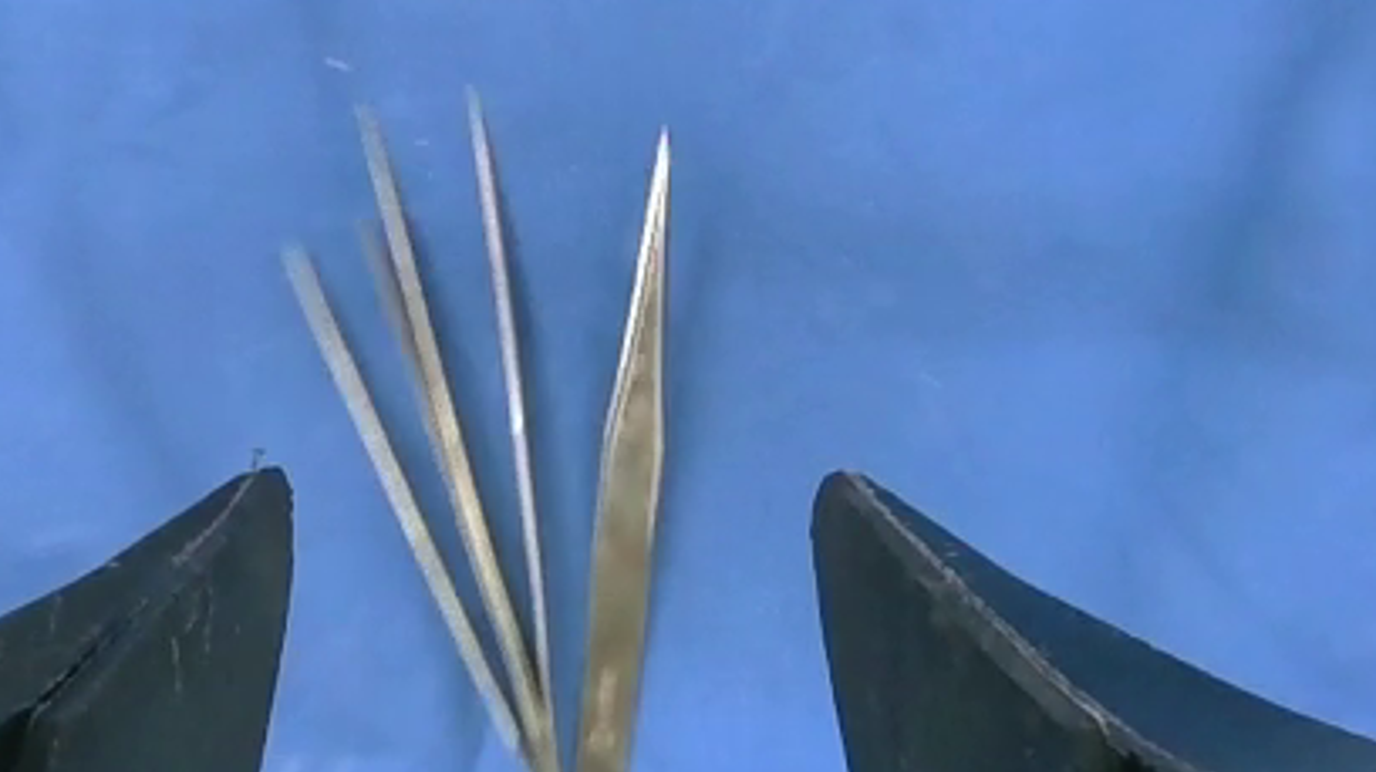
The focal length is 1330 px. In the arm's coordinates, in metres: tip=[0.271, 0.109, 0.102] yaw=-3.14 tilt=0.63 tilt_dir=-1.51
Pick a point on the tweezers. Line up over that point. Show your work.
Tweezers: at (622, 480)
Where the gripper would land: (576, 335)
Error right in the picture: about 0.008 m
Error up in the picture: about -0.027 m
Picture right, in the arm's axes = (cos(yaw), sin(yaw)) = (cos(-3.14), sin(-3.14)) = (-1.000, -0.002)
Picture up, in the arm's axes = (-sin(yaw), cos(yaw)) = (0.002, -1.000)
Move = error right * picture right + error up * picture up = 0.008 * (-1.000, -0.002) + (-0.027) * (0.002, -1.000) = (-0.008, 0.027) m
Target = tip + move = (0.271, 0.109) + (-0.008, 0.027) = (0.263, 0.136) m
Distance to move = sqrt((-0.008)^2 + 0.027^2) = 0.028 m
Lined up before the move (within 0.02 m)? 0.028 >= 0.02, so no
